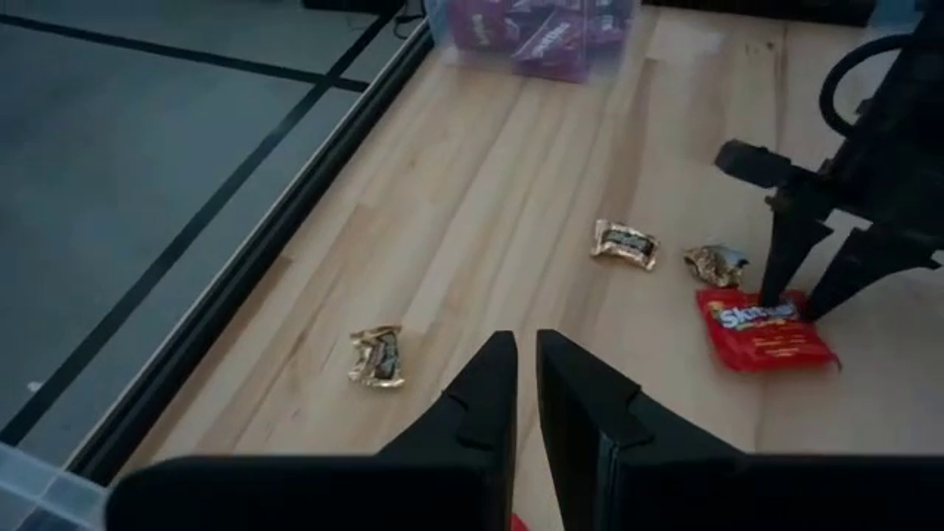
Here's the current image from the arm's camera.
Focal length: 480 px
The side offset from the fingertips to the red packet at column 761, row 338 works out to 18.6 cm to the right.
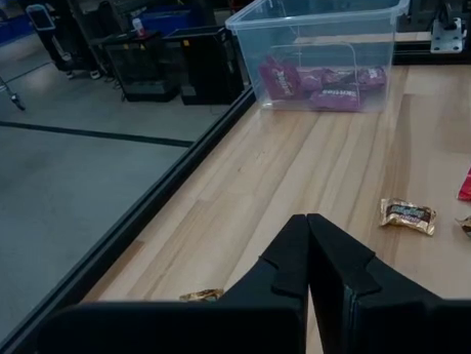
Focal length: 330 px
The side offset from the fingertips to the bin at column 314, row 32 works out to 4.6 cm to the right.
